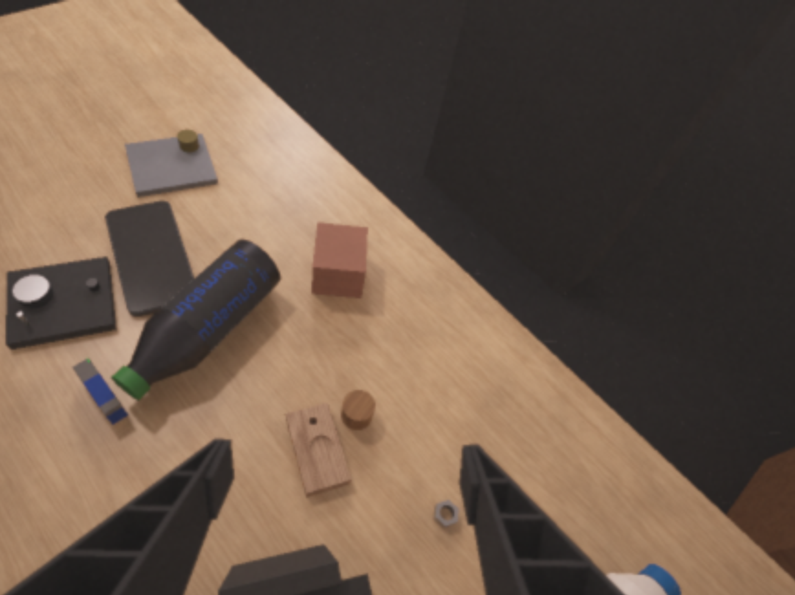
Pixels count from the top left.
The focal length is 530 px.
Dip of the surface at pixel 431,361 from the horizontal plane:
0°
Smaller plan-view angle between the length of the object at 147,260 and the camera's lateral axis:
65°
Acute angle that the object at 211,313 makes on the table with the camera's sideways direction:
58°
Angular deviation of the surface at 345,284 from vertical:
0°
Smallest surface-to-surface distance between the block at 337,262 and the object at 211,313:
3.1 centimetres
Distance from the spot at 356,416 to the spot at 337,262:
15.6 centimetres
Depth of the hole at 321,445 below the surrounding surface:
0.4 centimetres
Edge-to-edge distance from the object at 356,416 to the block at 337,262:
11.8 centimetres
